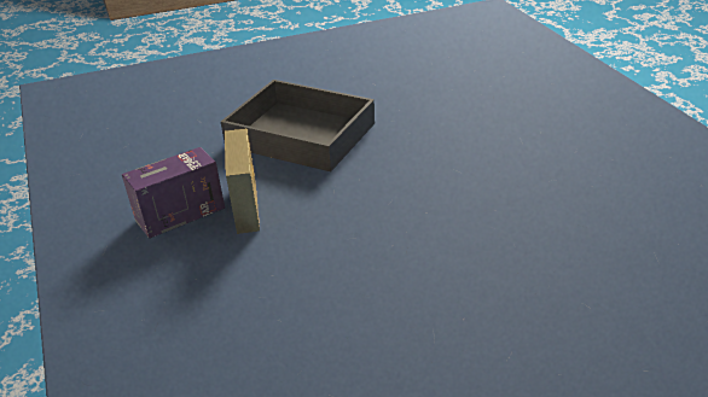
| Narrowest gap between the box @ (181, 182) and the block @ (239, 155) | 0.013 meters |
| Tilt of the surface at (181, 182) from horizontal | 89 deg |
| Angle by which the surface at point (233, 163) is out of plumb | 90 deg |
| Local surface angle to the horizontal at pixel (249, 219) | 90 deg |
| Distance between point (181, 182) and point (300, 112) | 0.290 meters |
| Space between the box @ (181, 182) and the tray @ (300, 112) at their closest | 0.102 meters |
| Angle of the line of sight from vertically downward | 55 deg |
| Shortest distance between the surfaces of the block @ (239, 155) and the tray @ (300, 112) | 0.064 meters |
